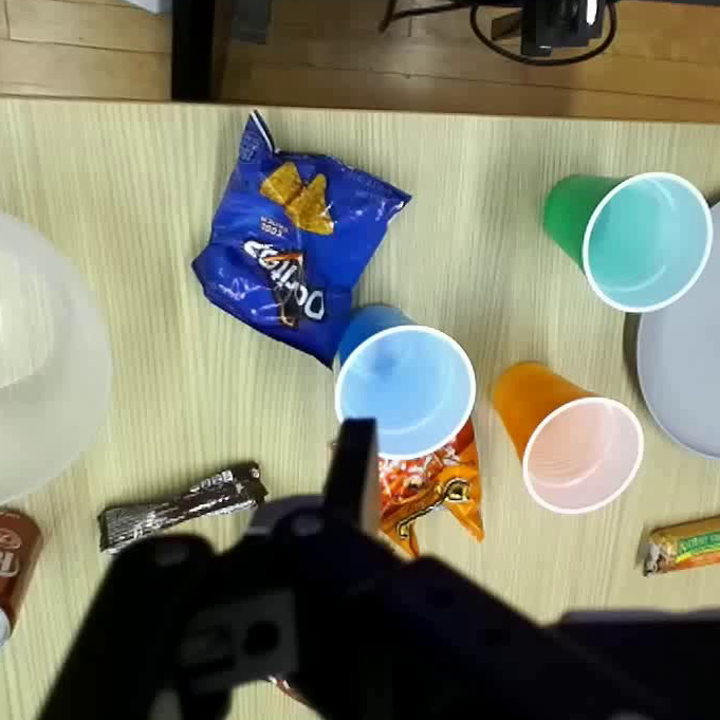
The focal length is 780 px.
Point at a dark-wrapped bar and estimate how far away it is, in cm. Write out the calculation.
Position in the image: (186, 504)
Opposite edges: (100, 532), (261, 480)
Size in the image = sqrt((261 - 100)^2 + (532 - 480)^2) = 169 px
Actual size ≈ 12.4 cm
Depth = focal length * actual size / size in the image = 780 * 12.4 / 169 = 57.2 cm
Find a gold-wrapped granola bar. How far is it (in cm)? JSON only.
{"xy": [702, 542], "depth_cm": 75.6}
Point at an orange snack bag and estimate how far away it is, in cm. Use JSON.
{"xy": [435, 487], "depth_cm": 62.4}
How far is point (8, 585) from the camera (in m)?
0.521
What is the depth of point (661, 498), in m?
0.738
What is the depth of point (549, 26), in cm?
50.3
